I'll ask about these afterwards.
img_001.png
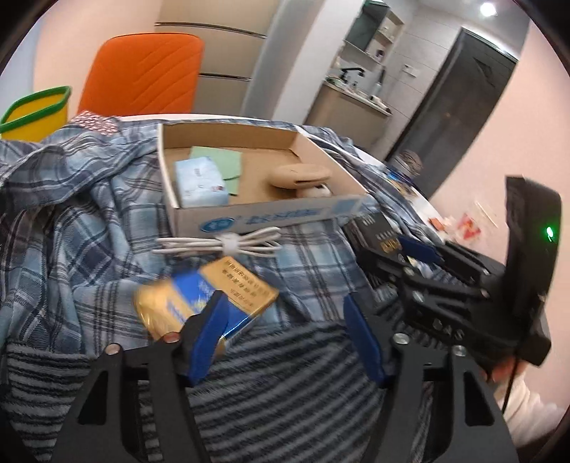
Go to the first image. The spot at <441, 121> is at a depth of 2.134 metres.
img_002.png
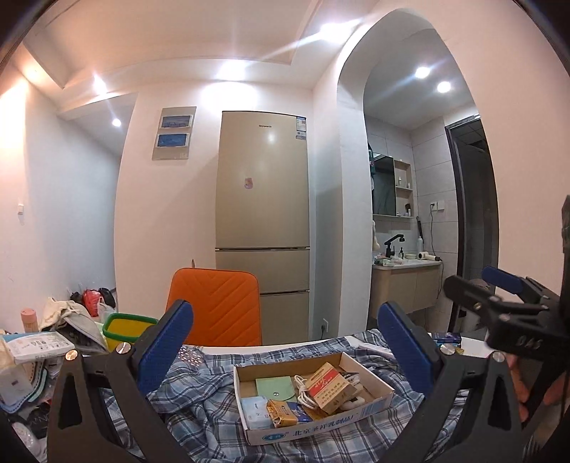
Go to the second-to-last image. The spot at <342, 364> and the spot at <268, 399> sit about 0.053 metres from each other.
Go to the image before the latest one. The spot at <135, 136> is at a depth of 0.251 metres.
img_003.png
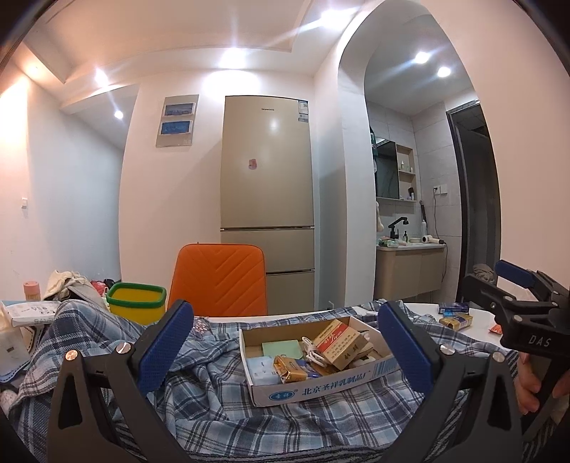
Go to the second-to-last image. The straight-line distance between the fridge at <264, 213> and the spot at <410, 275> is 1.224 metres.
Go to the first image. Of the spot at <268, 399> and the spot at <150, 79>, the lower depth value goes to the spot at <268, 399>.
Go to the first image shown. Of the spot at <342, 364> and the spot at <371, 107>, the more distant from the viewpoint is the spot at <371, 107>.
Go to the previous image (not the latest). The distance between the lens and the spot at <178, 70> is 1.342 metres.
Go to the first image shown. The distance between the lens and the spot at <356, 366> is 0.122 metres.
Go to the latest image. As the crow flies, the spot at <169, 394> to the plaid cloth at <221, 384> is 0.076 metres.
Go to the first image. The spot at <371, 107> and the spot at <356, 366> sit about 1.808 metres from each other.
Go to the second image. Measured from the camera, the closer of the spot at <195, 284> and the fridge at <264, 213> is the spot at <195, 284>.
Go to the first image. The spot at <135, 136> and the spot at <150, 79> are 0.317 metres apart.
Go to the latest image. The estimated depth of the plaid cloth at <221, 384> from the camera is 0.244 metres.
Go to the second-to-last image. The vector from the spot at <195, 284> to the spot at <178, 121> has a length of 1.502 metres.
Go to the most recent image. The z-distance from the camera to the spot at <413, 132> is 2.014 metres.
